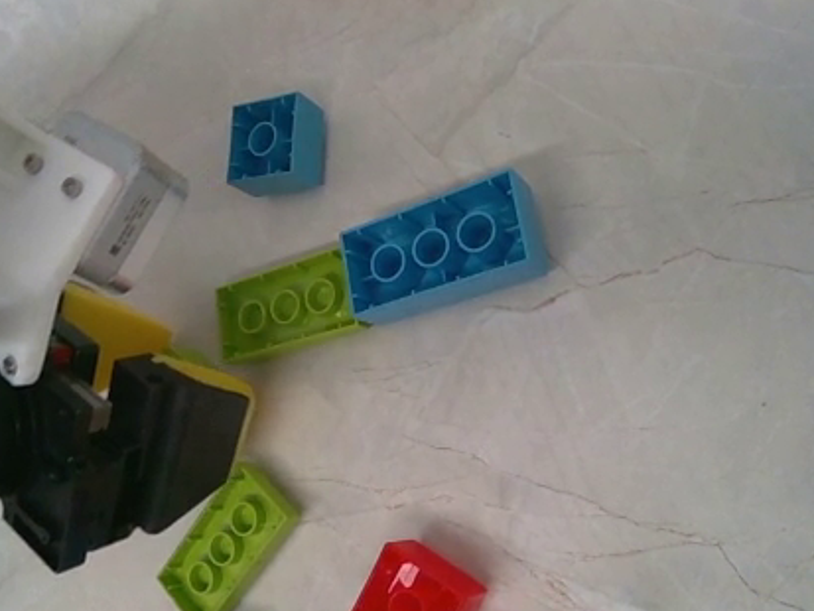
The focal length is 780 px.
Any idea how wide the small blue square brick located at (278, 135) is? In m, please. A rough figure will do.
0.04 metres, roughly.
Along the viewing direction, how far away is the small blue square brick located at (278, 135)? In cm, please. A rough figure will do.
It's about 29 centimetres away.
